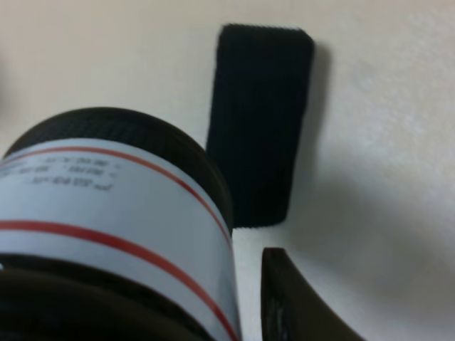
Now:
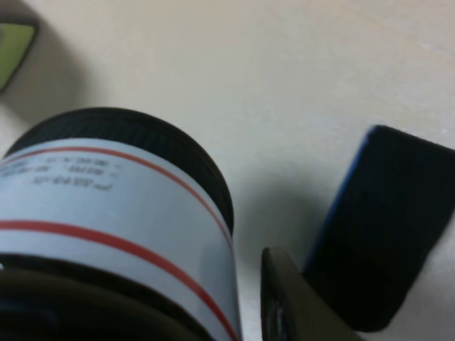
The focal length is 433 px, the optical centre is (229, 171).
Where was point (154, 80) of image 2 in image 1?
[39, 47]
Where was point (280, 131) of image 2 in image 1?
[153, 67]
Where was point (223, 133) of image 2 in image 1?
[107, 81]
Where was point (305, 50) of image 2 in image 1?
out of view
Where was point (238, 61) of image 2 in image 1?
[102, 13]
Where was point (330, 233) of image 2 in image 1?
[212, 148]
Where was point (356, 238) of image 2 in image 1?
[233, 145]
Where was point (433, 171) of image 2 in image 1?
[279, 66]
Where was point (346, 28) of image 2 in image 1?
out of view
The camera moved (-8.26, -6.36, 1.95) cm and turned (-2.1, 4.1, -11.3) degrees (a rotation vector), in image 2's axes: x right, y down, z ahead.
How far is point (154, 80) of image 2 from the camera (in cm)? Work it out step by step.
Same point in image 1: (39, 47)
Lens distortion: small
Without the rotation = (39, 47) rotated by (2.1, -4.1, 11.3) degrees = (30, -14)
Parallax in x = 30 - 154 = -124 px
Pixels from centre = 30 - 229 = -199 px
Depth = (focal length * move right - pixels from centre * move ahead) / parallax = (433 * (-8.26) - (-199) * 1.95) / (-124) = (-3576.58 - (-388.05)) / (-124) = -3188.53 / (-124) = 25.7 cm
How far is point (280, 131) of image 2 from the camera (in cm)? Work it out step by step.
Same point in image 1: (153, 67)
Lens distortion: small
Without the rotation = (153, 67) rotated by (2.1, -4.1, 11.3) degrees = (144, 32)
Parallax in x = 144 - 280 = -136 px
Pixels from centre = 144 - 229 = -85 px
Depth = (focal length * move right - pixels from centre * move ahead) / parallax = (433 * (-8.26) - (-85) * 1.95) / (-136) = (-3576.58 - (-165.75)) / (-136) = -3410.83 / (-136) = 25.1 cm
